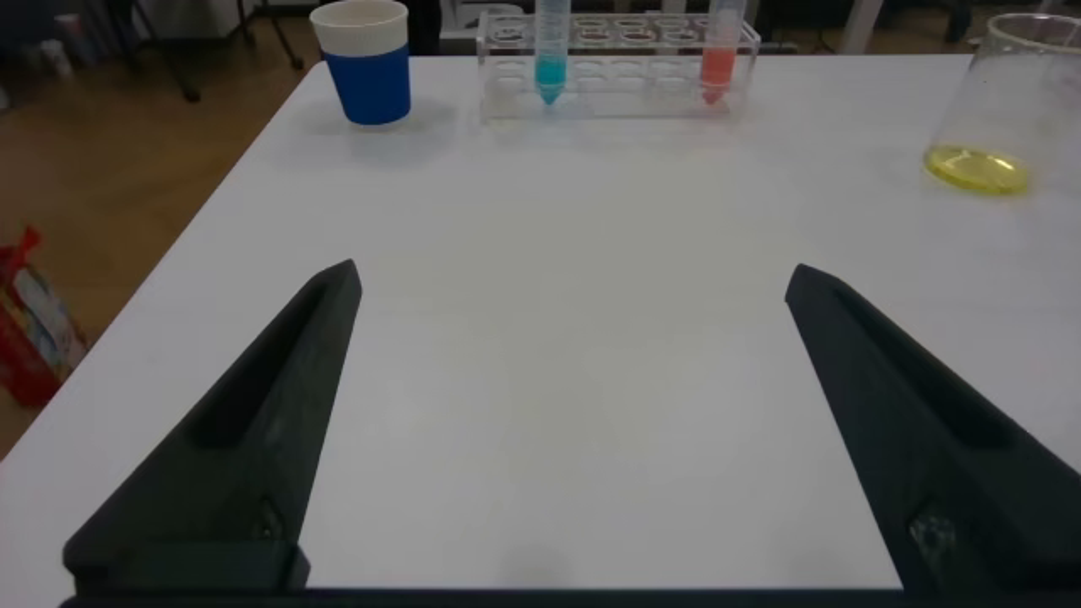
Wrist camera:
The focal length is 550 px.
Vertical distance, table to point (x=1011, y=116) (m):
0.062
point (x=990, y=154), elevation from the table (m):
0.034
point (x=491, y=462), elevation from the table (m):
0.000
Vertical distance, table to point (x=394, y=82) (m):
0.040
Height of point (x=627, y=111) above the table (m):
0.000
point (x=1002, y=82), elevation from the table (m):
0.081
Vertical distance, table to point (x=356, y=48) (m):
0.073
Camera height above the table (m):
0.228
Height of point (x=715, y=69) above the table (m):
0.045
